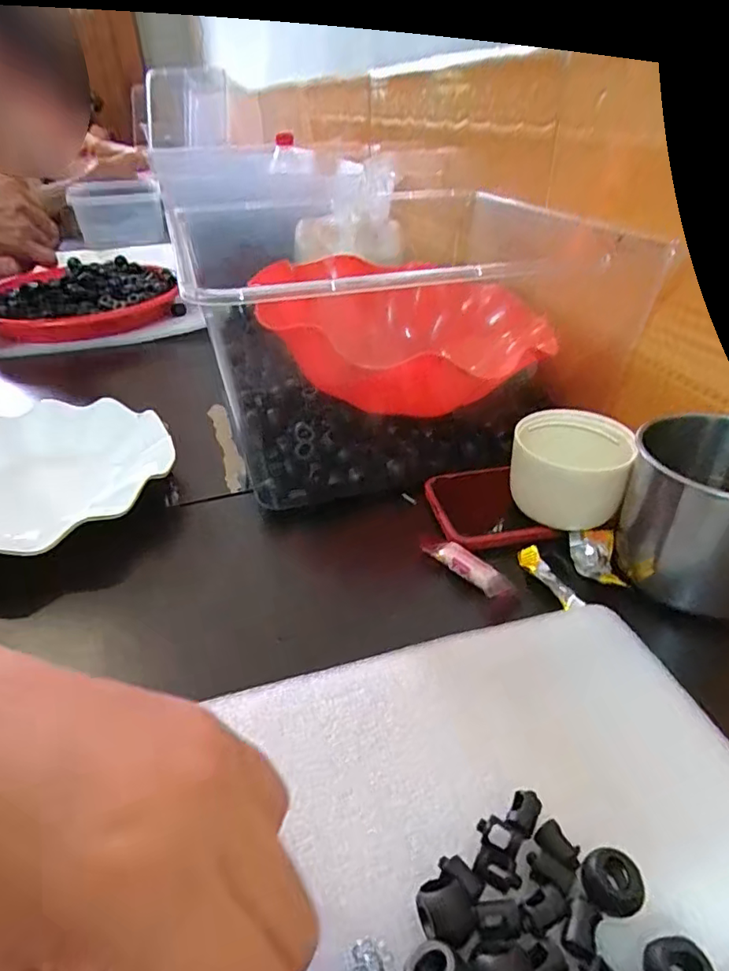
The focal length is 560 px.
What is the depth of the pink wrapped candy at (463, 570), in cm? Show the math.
Edge pixels: (435, 543), (510, 596)
Physical span ~ 5.1 cm
Span in pixels = sqrt((510 - 435)**2 + (596 - 543)**2) = 92 px
Depth = focal length * physical span / span in pixels = 560 * 5.1 / 92 = 31.0 cm
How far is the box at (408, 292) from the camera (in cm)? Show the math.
Edge pixels: (173, 254), (673, 254)
Physical span ~ 38.9 cm
Span in pixels = 673 - 173 = 500 px
Depth = focal length * physical span / span in pixels = 560 * 38.9 / 500 = 43.6 cm
